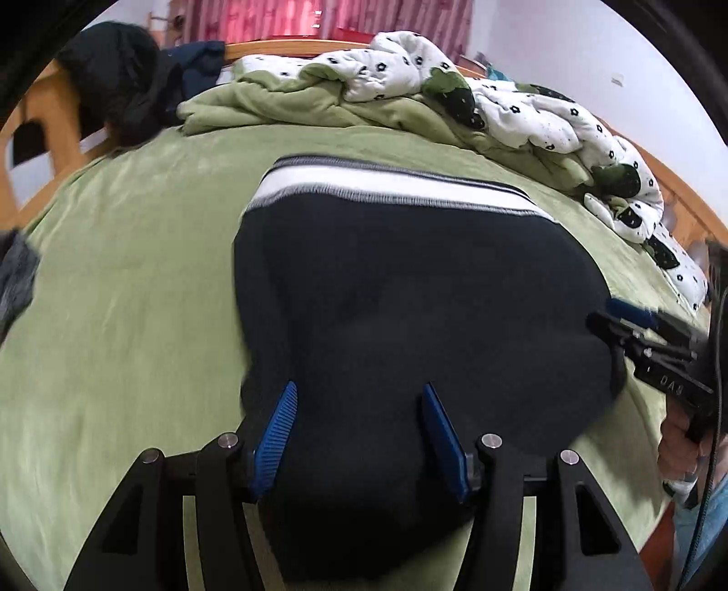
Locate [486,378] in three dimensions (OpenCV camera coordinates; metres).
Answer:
(0.065, 0.032, 0.130)

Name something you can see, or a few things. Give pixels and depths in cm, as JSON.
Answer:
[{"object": "white striped waistband", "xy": [387, 187], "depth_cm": 20.5}, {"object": "black pants", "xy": [410, 291], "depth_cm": 15.2}]

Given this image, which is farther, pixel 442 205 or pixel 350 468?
pixel 442 205

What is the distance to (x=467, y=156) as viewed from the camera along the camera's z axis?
546mm

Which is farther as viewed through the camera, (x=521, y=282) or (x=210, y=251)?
(x=210, y=251)

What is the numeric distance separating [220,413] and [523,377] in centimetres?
16.8

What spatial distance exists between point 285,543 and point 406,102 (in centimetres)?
77.2

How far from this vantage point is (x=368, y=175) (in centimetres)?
21.0

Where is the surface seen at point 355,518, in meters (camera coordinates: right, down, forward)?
(-0.002, 0.077, 0.086)

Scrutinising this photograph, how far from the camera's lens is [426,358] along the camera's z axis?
0.428 feet

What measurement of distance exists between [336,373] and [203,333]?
0.105 m

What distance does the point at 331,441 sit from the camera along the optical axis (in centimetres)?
10.2

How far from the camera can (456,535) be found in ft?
0.289

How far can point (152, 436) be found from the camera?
4.50 inches

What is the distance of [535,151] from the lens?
57.2cm

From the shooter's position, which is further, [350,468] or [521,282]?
[521,282]

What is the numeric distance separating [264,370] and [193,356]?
0.219ft

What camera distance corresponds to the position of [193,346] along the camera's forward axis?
0.517 feet
